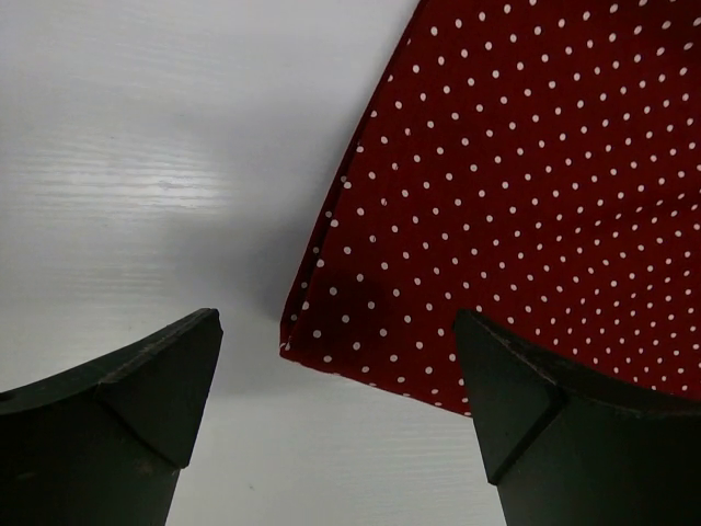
How far back from the lens is the spot at pixel (457, 305)? Answer in inches. Return JSON.
Answer: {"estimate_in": 8.2}
How far is the spot at pixel (470, 311) beyond the spot at pixel (492, 331) as seen from the camera? Answer in inches. Return JSON.
Answer: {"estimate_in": 0.8}
what is distance of the spot at pixel (457, 237) to the camera
Answer in inches. Return JSON.
Answer: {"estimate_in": 8.0}
If you measured from the camera, would the spot at pixel (428, 436) or the spot at pixel (26, 232) be closer? Return JSON.
Answer: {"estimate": "spot at pixel (26, 232)"}
Please tell me the depth of the spot at pixel (203, 199) as seen from the camera. Answer in inches. Return JSON.
Answer: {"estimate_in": 7.3}
Not the pixel distance, the real one: how far is the spot at pixel (26, 232) from the spot at pixel (470, 311)? Answer in inches. Return JSON.
Answer: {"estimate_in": 7.0}
